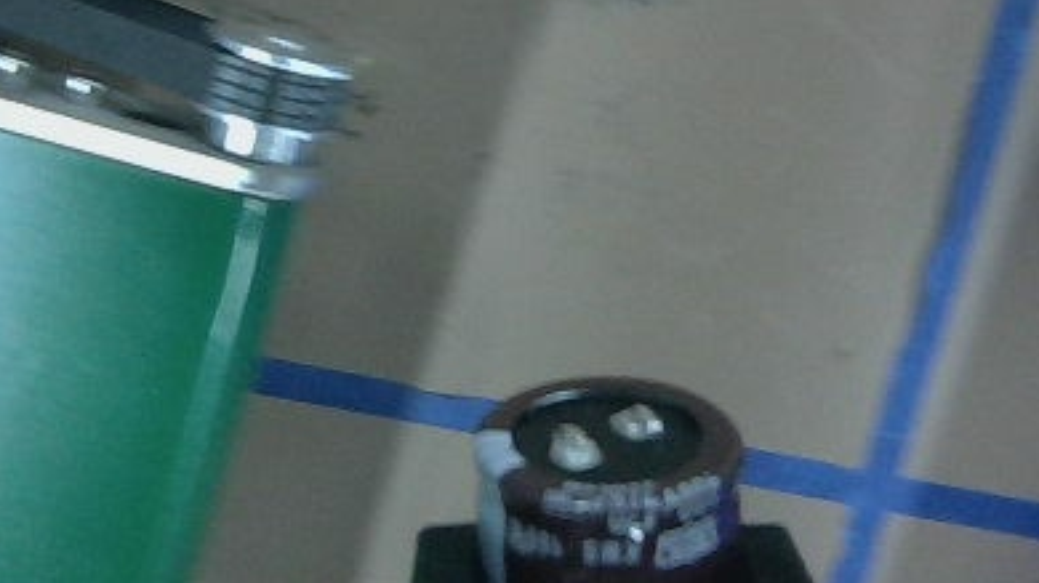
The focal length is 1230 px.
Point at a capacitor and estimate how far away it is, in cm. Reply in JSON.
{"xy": [606, 475], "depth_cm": 13.6}
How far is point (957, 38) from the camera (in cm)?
28.7
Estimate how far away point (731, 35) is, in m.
0.287
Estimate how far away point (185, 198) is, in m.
0.223
